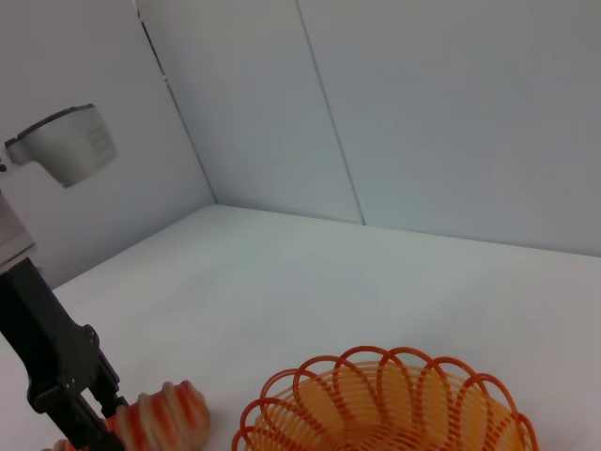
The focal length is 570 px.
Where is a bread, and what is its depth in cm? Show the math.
Location: (164, 418)
Endpoints: (115, 415), (209, 415)
Size in the image = 209 - 115 = 94 px
Actual size: about 6.9 cm
Distance from the camera = focal length * actual size / size in the image = 570 * 6.9 / 94 = 41.8 cm
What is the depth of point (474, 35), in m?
0.464
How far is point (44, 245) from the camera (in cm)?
89.5
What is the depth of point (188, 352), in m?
0.562
